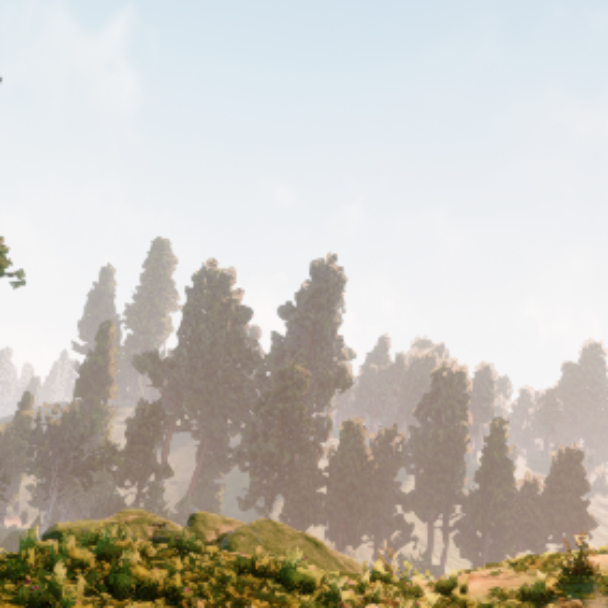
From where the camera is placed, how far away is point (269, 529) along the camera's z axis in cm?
1729

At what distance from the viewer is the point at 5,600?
663cm

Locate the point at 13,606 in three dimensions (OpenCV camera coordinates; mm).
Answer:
(-2894, 3017, 6249)

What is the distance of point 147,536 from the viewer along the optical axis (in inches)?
655

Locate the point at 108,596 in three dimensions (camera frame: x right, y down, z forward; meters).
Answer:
(-2.25, 3.33, 7.32)

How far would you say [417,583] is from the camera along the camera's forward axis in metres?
13.0

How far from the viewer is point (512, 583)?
13948mm

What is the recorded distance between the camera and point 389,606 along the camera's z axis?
11.2 metres

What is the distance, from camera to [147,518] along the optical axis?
56.8 ft

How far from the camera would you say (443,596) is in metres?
13.2

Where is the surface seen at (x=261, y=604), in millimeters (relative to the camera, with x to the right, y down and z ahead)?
(-611, 3910, 8608)

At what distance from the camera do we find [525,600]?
42.6 ft
